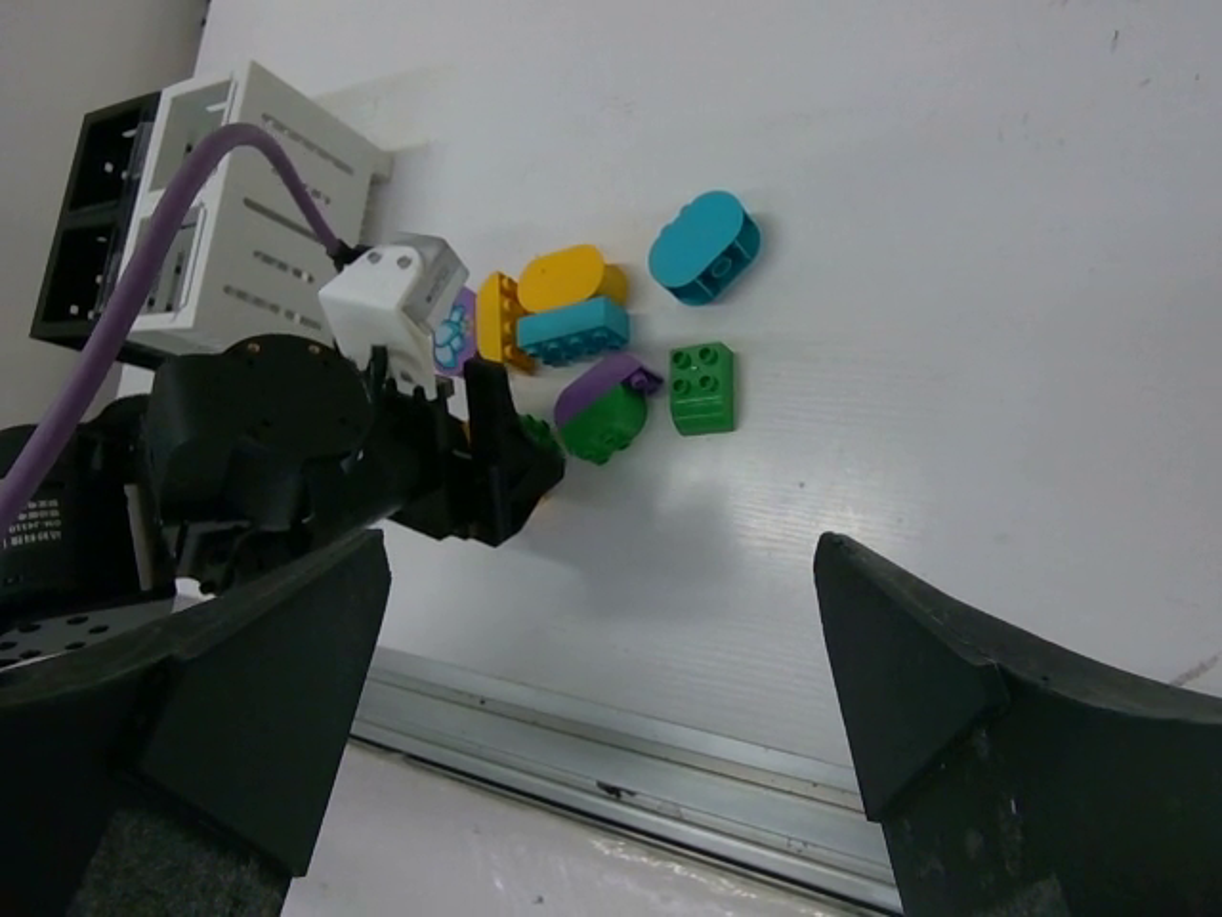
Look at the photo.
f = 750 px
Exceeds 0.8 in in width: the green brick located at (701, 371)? yes
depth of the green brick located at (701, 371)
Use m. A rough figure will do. 0.42 m
